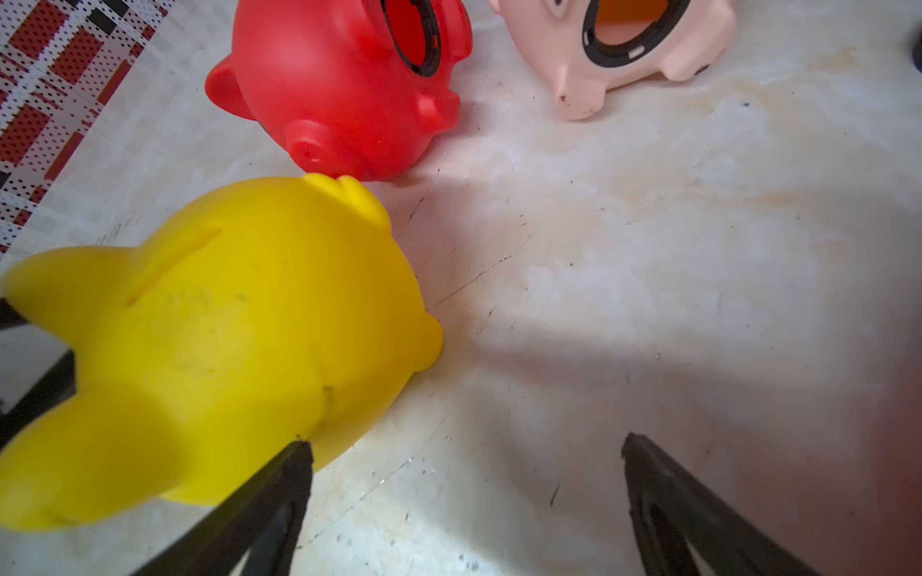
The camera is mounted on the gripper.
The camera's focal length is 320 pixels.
(1) Camera-to-red piggy bank range? Tell me briefly.
Solution: Close to 13.8 cm.
(2) How much do I need to move up or down, in my own frame, to center the gripper on the red piggy bank? Tell me briefly.
Solution: Jog 10.2 cm up.
(3) Where is the red piggy bank left-right relative to the gripper fingers, and how far? Tell me briefly.
Solution: Looks like 5.5 cm to the left.
